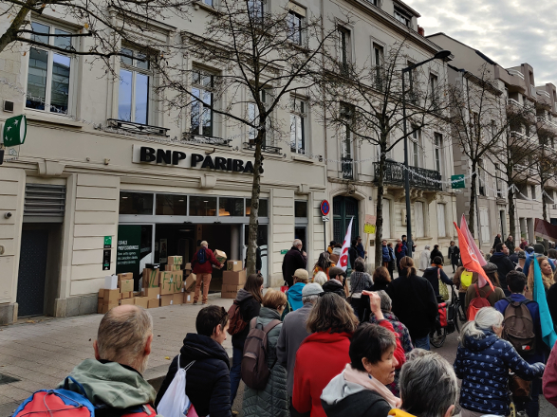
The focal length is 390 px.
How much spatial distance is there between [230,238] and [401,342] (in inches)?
428

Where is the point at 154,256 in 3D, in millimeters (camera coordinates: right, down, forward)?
(-3630, 1411, 11902)

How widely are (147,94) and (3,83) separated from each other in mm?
3736

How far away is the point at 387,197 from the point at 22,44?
16047 millimetres

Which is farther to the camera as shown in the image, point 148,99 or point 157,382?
point 148,99

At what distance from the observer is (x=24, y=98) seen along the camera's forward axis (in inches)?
381

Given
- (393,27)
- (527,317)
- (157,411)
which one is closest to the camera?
(157,411)

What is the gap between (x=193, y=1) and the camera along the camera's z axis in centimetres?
1258

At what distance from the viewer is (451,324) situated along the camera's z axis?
7.15 m

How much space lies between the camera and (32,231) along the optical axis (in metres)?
10.2

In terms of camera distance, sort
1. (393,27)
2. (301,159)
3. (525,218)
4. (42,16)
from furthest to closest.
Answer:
(525,218)
(393,27)
(301,159)
(42,16)

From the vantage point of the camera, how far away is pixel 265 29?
34.4 feet

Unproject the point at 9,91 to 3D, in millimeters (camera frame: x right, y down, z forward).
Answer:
(-6109, -2681, 9501)

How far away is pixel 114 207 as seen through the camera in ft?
35.7

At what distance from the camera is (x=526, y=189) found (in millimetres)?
33486

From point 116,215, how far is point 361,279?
7.47 m

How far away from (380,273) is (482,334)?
3.03m

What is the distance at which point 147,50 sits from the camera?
28.7 feet

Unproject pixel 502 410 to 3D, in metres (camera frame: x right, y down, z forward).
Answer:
(1.73, 1.57, 2.92)

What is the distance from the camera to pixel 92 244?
10.4m

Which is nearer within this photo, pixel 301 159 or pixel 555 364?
pixel 555 364

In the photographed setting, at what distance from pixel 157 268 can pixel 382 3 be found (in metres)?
18.8

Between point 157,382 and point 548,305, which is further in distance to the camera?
point 157,382
